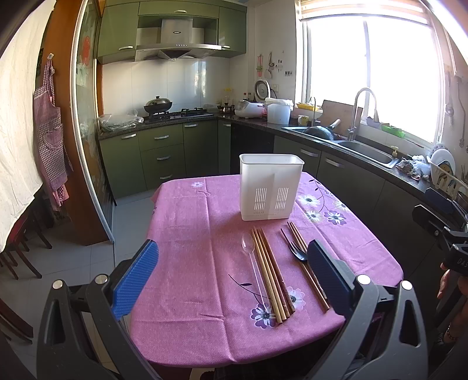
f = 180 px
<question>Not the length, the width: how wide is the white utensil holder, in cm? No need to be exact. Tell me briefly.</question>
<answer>Measured across, the white utensil holder comes to 14 cm.</answer>
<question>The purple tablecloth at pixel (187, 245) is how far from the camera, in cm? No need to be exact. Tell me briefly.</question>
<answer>The scene depth at the purple tablecloth is 38 cm.</answer>
